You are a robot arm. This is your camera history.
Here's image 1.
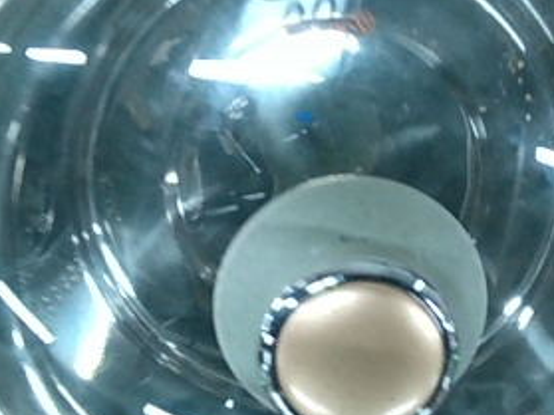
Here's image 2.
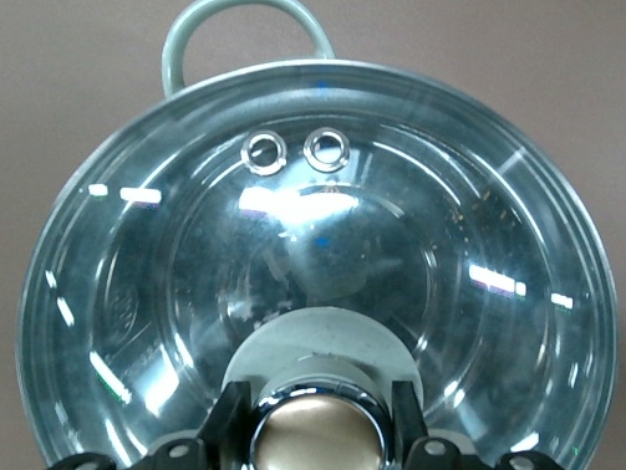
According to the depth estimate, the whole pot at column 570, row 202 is 184 millimetres from the camera.
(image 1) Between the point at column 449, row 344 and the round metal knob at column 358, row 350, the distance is 21 millimetres.
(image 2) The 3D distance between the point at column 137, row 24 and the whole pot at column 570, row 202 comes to 278 millimetres.
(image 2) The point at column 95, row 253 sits 208 millimetres from the camera.
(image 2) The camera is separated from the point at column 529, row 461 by 104 millimetres.
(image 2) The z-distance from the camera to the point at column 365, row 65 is 179 millimetres.
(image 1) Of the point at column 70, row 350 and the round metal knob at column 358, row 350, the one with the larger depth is the point at column 70, row 350.
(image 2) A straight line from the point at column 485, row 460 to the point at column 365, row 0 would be 272 millimetres long.
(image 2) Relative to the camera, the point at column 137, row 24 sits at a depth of 312 millimetres.
